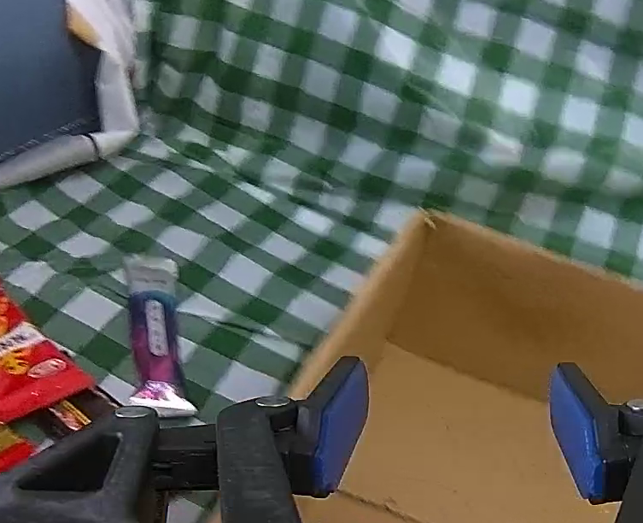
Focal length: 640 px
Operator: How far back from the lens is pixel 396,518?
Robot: 30.4 cm.
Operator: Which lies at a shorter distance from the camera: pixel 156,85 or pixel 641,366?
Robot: Pixel 641,366.
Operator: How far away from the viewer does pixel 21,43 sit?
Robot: 48.7 cm.
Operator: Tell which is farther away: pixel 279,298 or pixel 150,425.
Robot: Pixel 279,298.
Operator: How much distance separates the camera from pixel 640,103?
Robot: 53.9 cm.
